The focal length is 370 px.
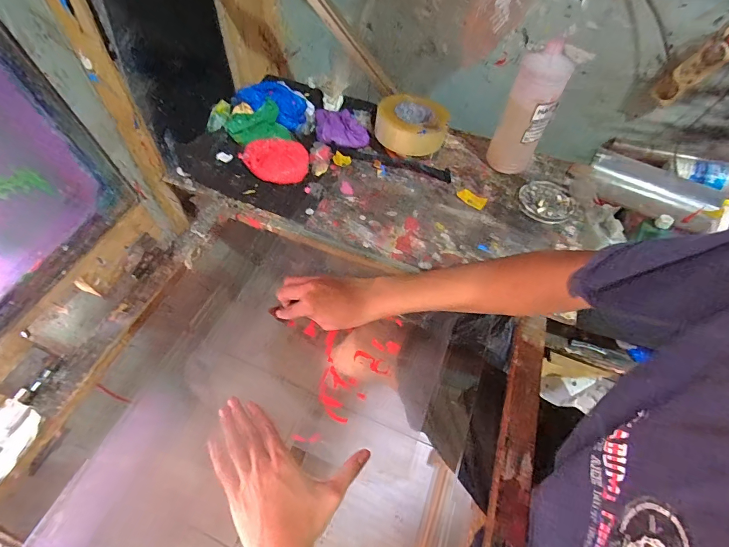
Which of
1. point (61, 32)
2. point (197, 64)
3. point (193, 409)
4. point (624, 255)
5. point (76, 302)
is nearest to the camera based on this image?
point (624, 255)

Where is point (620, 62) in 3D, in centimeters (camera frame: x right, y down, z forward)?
(59.0, -48.8, 85.0)

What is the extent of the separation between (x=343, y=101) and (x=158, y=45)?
0.388 metres

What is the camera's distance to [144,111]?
0.719m

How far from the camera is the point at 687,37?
2.550ft

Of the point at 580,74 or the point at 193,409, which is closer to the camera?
the point at 580,74

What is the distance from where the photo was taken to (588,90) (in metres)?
0.918

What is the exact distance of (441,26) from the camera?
0.938 m

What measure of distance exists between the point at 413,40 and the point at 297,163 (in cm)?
56.2

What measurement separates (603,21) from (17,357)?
46.36 inches

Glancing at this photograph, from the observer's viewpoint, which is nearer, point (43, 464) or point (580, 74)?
point (43, 464)

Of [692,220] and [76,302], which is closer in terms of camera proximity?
[76,302]

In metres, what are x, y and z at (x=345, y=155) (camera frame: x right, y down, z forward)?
(-0.037, -0.236, 0.736)

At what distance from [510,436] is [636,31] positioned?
0.887 m

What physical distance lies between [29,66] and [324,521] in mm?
552

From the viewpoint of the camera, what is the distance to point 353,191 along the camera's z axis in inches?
27.27

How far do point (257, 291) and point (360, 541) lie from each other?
703 millimetres

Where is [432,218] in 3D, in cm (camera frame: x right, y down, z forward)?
(12.2, -9.9, 66.6)

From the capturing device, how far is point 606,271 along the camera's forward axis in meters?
0.342

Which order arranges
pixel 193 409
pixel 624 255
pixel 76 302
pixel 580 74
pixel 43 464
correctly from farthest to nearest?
1. pixel 193 409
2. pixel 580 74
3. pixel 43 464
4. pixel 76 302
5. pixel 624 255

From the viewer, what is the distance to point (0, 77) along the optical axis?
1.161 feet

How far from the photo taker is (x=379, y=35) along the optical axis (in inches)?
39.04

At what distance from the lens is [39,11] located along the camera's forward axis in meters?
0.420
